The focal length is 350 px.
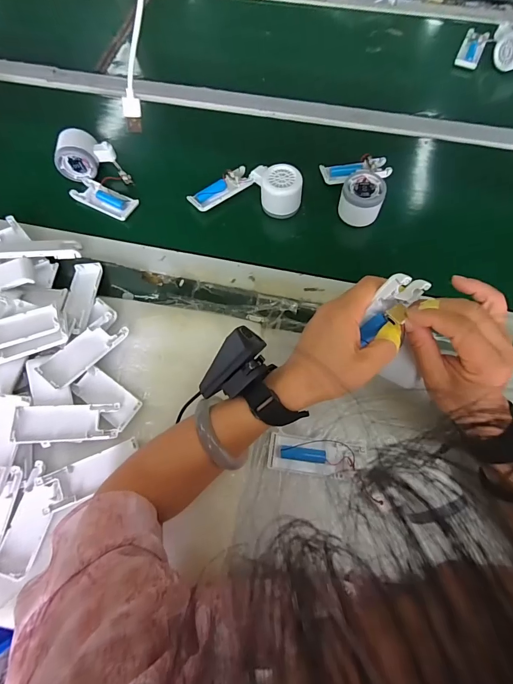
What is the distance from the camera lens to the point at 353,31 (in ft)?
2.214

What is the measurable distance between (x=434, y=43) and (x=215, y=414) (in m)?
0.806

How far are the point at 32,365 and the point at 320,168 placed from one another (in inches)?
18.98

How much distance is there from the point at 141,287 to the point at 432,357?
0.366m

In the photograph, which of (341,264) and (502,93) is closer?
(341,264)

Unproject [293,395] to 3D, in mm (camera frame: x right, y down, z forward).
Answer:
(32, 46, 307)

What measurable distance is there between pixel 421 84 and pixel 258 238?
44.1cm

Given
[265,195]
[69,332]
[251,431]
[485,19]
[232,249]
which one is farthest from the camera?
[485,19]

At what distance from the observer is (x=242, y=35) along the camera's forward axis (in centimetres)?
69.2

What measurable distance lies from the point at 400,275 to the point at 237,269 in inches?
10.36

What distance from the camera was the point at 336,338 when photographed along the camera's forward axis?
0.961 ft

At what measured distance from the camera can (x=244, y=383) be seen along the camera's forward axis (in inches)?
11.99

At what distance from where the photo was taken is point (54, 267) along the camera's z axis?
486 mm

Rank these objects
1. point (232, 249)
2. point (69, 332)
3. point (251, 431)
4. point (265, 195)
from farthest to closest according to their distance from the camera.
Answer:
point (232, 249)
point (265, 195)
point (69, 332)
point (251, 431)

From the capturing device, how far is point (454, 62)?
627 millimetres

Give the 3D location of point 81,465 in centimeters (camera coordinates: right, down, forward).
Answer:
(-18.7, 13.2, 38.9)

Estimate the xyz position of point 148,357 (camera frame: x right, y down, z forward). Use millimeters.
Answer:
(-131, 19, 435)

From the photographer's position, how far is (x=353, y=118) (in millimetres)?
588

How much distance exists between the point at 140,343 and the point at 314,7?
2.571 ft

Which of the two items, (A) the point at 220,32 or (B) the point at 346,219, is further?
(A) the point at 220,32

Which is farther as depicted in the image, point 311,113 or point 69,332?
point 311,113

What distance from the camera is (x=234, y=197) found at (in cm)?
53.3

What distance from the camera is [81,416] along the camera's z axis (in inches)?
15.77
